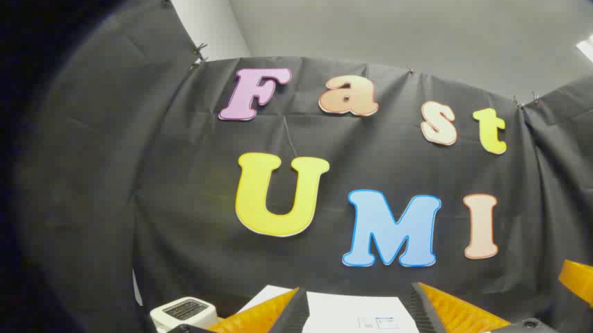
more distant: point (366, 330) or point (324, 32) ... point (324, 32)
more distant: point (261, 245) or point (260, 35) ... point (260, 35)
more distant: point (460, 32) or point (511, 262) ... point (460, 32)
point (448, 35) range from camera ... 1.4 m
